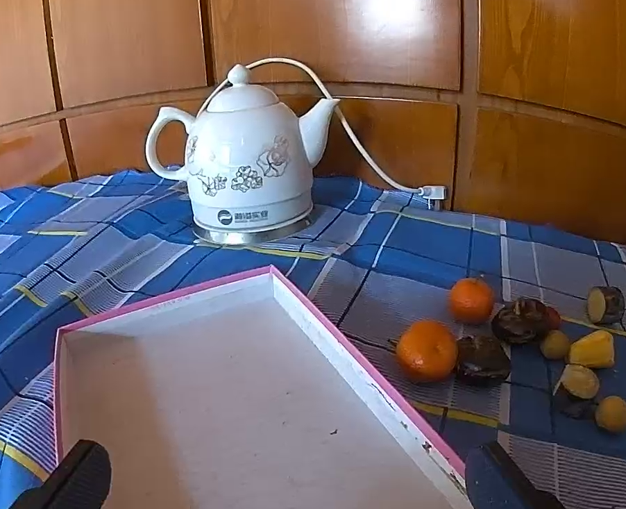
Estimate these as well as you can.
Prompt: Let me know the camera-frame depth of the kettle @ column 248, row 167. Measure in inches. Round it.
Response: 18 inches

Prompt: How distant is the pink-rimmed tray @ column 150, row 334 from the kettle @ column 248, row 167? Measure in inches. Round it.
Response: 8 inches

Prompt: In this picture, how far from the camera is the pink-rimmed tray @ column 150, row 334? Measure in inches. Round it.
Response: 13 inches

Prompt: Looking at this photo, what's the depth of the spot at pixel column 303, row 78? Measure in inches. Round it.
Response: 23 inches

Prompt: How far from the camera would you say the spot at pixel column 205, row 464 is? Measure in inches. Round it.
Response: 9 inches

